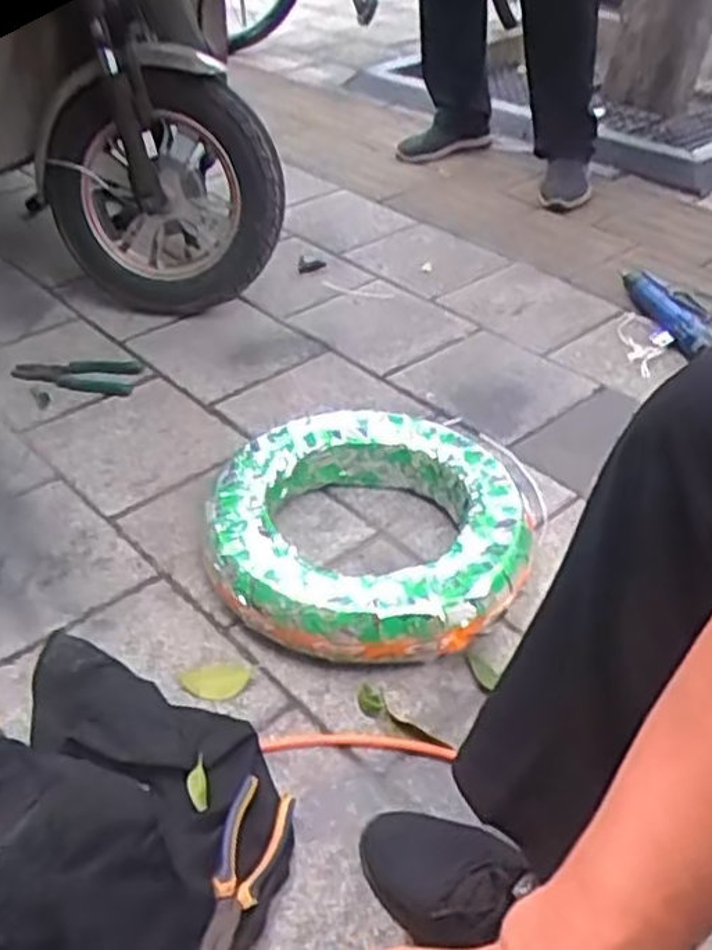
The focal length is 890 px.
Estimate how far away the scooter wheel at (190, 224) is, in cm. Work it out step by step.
Edges: (167, 69), (168, 315)
Real span ≈ 38.4 cm
Span in pixels = √((168 - 167)² + (315 - 69)²) = 246 px
Distance from the camera = focal length × real span / span in pixels = 890 × 38.4 / 246 = 138.9 cm
